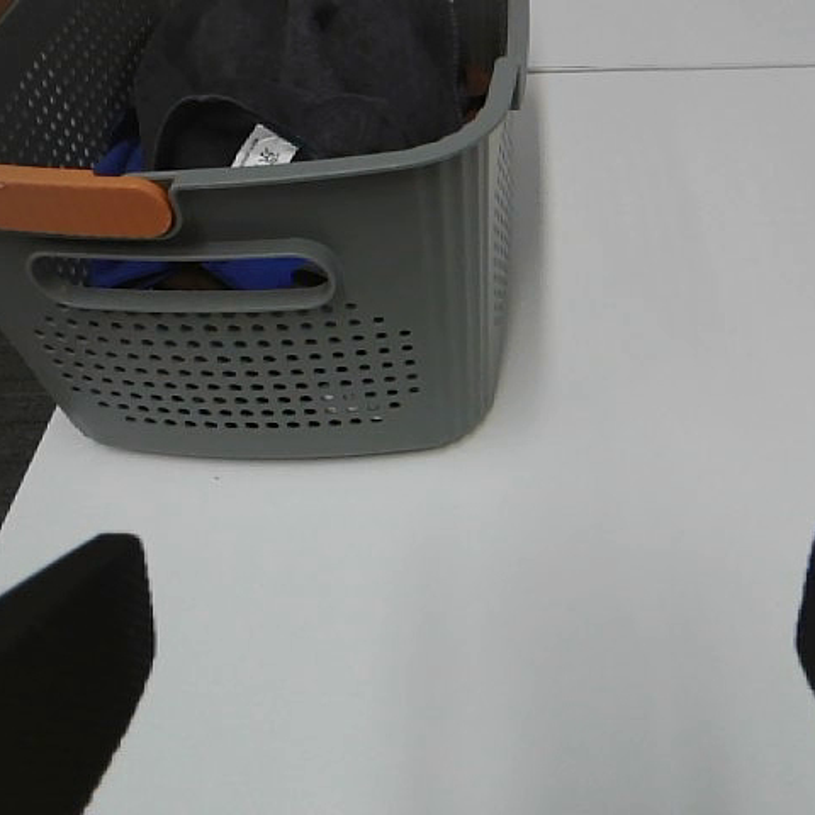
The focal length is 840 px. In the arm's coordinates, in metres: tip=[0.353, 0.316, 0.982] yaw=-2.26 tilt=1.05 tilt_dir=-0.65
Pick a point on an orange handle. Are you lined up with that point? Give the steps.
Orange handle: pixel (50, 194)
Spot straight below the gripper: below the image
Error right in the image ≈ -0.151 m
Error up in the image ≈ 0.182 m
Image right, in the arm's axes = (cos(yaw), sin(yaw)) = (cos(-2.26), sin(-2.26)) = (-0.636, -0.772)
Image up, in the arm's axes = (-sin(yaw), cos(yaw)) = (0.772, -0.636)
Move = error right × image right + error up × image up = -0.151 × (-0.636, -0.772) + 0.182 × (0.772, -0.636) = (0.237, 0.001) m
Target = tip + move = (0.353, 0.316) + (0.237, 0.001) = (0.590, 0.317) m
Distance to move = √(0.237² + 0.001²) = 0.237 m
Lined up (within 0.02 m)? 0.237 ≥ 0.02, so no
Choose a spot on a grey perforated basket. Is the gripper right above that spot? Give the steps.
Grey perforated basket: pixel (279, 365)
Spot straight below the gripper: below the image
Error right in the image ≈ -0.095 m
Error up in the image ≈ 0.188 m
Image right, in the arm's axes = (cos(yaw), sin(yaw)) = (cos(-2.26), sin(-2.26)) = (-0.636, -0.772)
Image up, in the arm's axes = (-sin(yaw), cos(yaw)) = (0.772, -0.636)
Move = error right × image right + error up × image up = -0.095 × (-0.636, -0.772) + 0.188 × (0.772, -0.636) = (0.206, -0.046) m
Target = tip + move = (0.353, 0.316) + (0.206, -0.046) = (0.559, 0.270) m
Distance to move = √(0.206² + (-0.046)²) = 0.211 m
Lined up (within 0.02 m)? 0.211 ≥ 0.02, so no
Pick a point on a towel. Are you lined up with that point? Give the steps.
Towel: pixel (304, 78)
Spot straight below the gripper: below the image
Error right in the image ≈ -0.109 m
Error up in the image ≈ 0.401 m
Image right, in the arm's axes = (cos(yaw), sin(yaw)) = (cos(-2.26), sin(-2.26)) = (-0.636, -0.772)
Image up, in the arm's axes = (-sin(yaw), cos(yaw)) = (0.772, -0.636)
Move = error right × image right + error up × image up = -0.109 × (-0.636, -0.772) + 0.401 × (0.772, -0.636) = (0.379, -0.171) m
Target = tip + move = (0.353, 0.316) + (0.379, -0.171) = (0.732, 0.145) m
Distance to move = √(0.379² + (-0.171)²) = 0.416 m
Lined up (within 0.02 m)? 0.416 ≥ 0.02, so no
